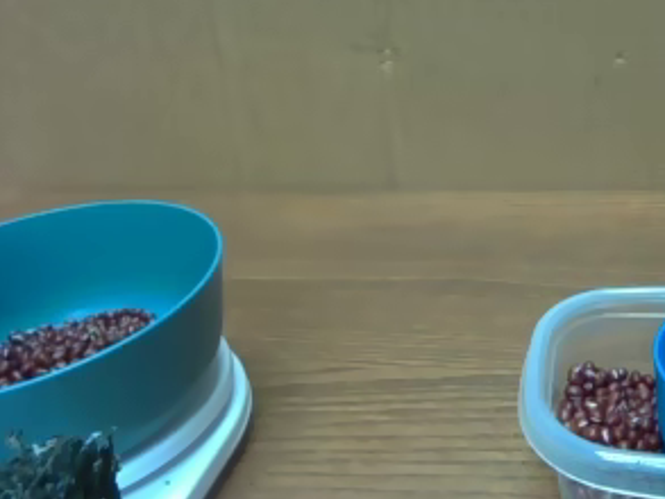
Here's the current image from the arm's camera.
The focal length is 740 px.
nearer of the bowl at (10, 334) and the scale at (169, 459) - the scale
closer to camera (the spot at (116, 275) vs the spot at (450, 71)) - the spot at (116, 275)
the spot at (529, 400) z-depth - 10.8 inches
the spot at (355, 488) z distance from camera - 13.9 inches
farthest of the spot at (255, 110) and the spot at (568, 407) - the spot at (255, 110)
